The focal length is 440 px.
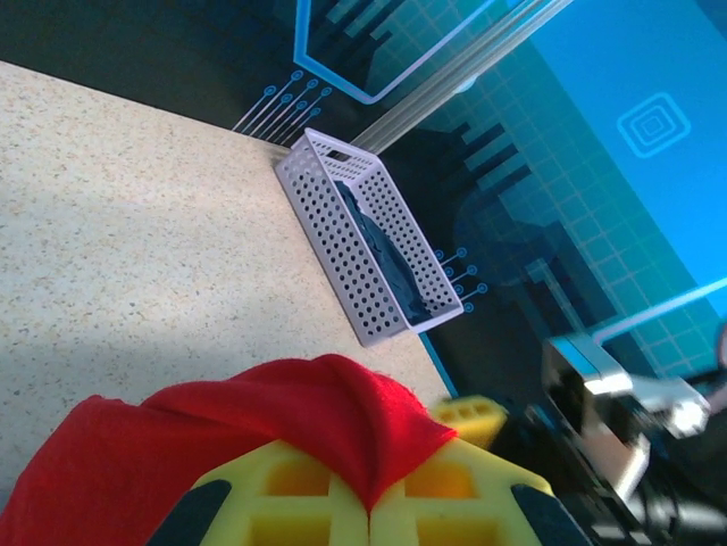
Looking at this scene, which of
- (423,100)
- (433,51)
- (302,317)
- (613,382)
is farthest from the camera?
(423,100)

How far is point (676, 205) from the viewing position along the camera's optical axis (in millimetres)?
639

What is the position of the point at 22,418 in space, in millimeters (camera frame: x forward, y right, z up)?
(273, -213, -91)

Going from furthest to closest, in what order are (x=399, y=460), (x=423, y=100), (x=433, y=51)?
(x=423, y=100)
(x=433, y=51)
(x=399, y=460)

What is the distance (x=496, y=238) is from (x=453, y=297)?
127mm

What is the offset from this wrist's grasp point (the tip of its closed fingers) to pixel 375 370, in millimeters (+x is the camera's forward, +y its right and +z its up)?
(524, 16, -102)

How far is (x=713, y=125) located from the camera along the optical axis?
0.61 m

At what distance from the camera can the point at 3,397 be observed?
0.27 m

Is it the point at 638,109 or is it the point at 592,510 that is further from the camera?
the point at 638,109

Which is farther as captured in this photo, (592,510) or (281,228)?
(281,228)

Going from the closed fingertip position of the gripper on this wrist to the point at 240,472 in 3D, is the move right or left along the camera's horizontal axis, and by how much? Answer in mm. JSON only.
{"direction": "left", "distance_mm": 20}

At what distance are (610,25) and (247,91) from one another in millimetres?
554

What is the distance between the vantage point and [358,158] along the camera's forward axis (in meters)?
0.80

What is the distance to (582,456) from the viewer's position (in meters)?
0.25

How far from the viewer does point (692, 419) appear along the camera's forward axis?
0.743 ft

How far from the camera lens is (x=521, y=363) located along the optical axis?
29.68 inches

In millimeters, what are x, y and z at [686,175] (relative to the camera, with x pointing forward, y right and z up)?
(630, 466, 139)

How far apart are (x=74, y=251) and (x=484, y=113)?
65.8 cm

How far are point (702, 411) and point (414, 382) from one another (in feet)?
1.56

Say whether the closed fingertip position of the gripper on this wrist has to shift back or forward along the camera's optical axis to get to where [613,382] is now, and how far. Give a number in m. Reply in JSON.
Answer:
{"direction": "forward", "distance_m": 0.125}

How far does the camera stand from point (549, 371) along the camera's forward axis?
0.25 metres

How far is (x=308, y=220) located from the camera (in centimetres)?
65.2

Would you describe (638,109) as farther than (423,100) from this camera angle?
No

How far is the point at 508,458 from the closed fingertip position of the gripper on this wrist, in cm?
23.1

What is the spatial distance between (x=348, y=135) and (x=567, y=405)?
0.68 meters

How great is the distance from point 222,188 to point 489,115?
1.557 feet

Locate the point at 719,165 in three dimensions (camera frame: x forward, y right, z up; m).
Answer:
(0.612, 0.498, 0.149)
